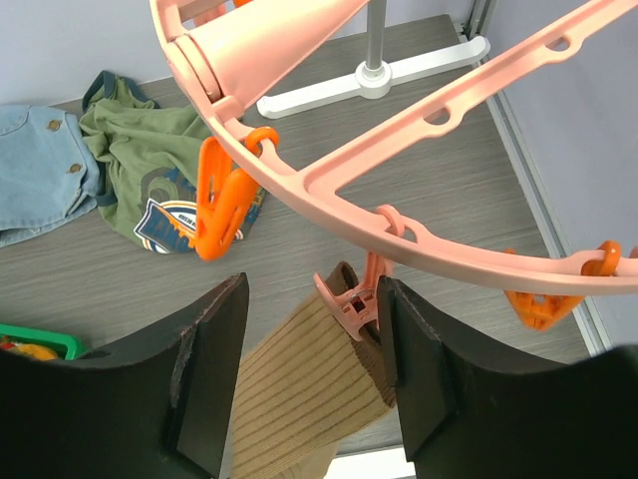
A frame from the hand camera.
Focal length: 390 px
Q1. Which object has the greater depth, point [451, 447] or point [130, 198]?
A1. point [130, 198]

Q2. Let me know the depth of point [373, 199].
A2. 56.2 cm

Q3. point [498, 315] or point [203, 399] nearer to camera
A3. point [203, 399]

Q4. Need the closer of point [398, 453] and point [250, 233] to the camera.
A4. point [398, 453]

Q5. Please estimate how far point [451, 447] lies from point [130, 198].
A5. 55.7 cm

